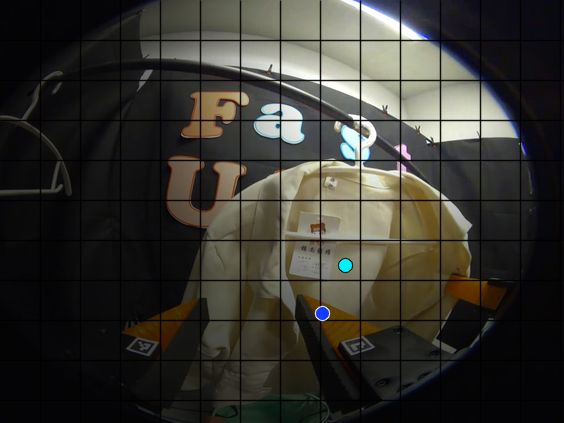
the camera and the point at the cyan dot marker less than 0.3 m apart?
yes

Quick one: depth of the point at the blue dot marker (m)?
approx. 0.111 m

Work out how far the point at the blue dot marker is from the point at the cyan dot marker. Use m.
approx. 0.132 m

